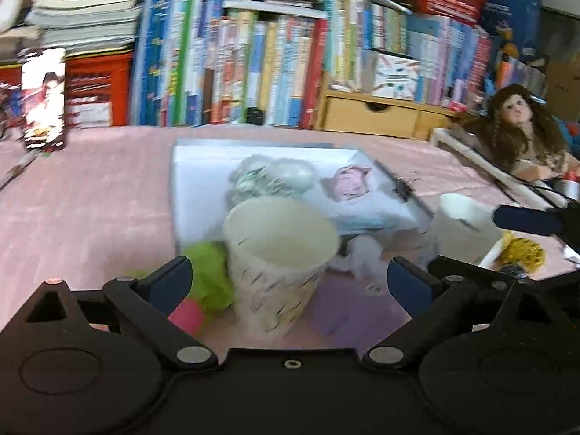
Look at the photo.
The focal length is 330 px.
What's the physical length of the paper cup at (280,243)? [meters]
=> 0.095 meters, roughly.
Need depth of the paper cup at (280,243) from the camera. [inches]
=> About 9.3 inches.
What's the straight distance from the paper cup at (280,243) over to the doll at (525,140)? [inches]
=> Somewhere around 22.7 inches.
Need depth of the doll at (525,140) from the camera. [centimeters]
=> Roughly 53.6 centimeters.
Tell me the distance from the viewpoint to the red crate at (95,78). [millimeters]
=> It's about 458 millimeters away.
